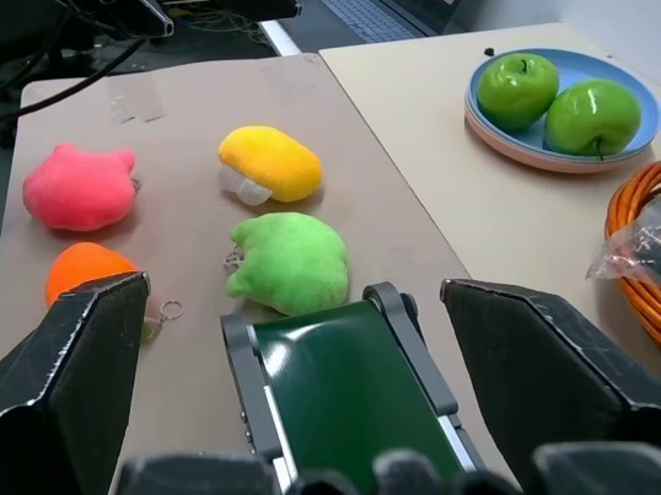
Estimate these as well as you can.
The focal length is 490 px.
**Question:** Could you tell me whether the toy at (80, 190) would fit into a gap 6 centimetres wide? Answer in JSON.
**Answer:** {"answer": false}

**Question:** Please tell me the depth of the green plush as seen from the camera. Give it in centimeters. Answer in JSON.
**Answer:** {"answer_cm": 34.7}

